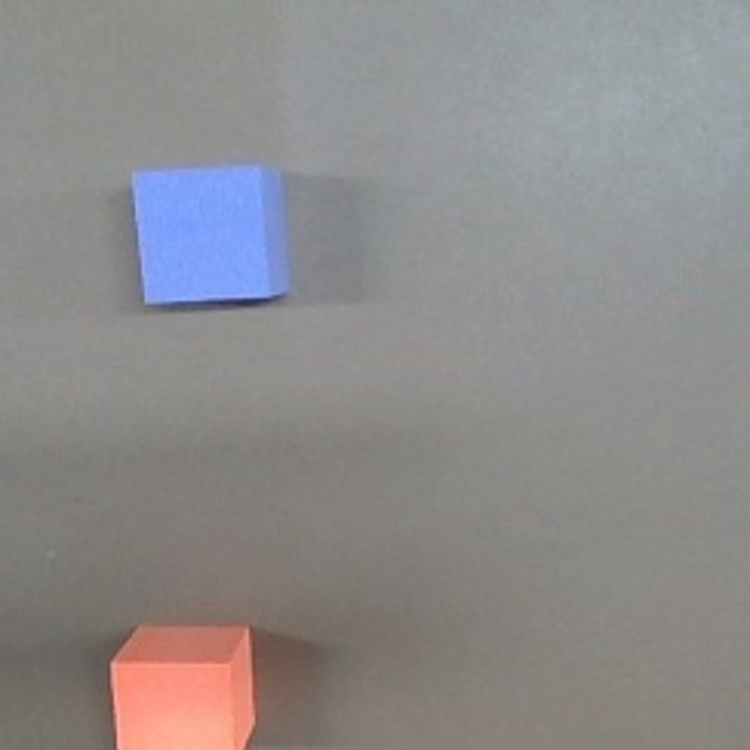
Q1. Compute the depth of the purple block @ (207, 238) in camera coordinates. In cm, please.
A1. 54.8 cm

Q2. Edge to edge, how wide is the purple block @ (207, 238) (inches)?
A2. 2.7 in

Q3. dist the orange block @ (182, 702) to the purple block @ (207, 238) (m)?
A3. 0.232 m

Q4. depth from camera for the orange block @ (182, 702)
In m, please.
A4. 0.609 m

